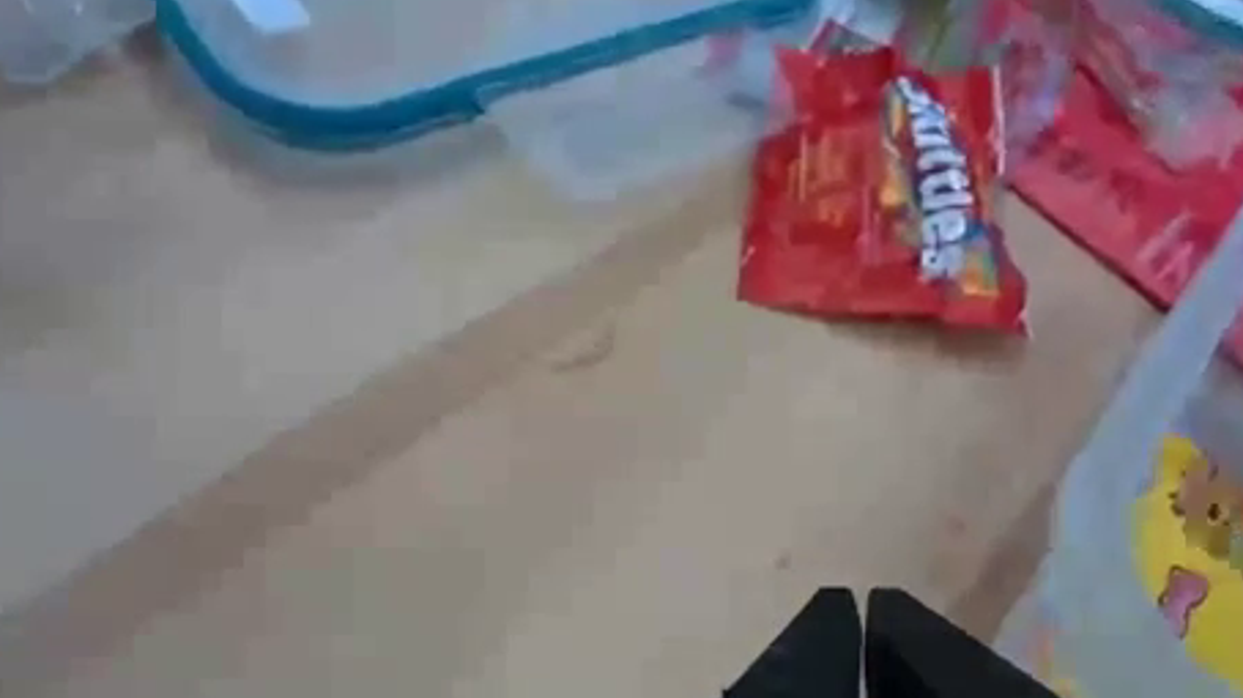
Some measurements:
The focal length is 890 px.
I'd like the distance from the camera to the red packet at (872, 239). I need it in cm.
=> 22.0cm
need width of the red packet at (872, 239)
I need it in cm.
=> 6.1cm
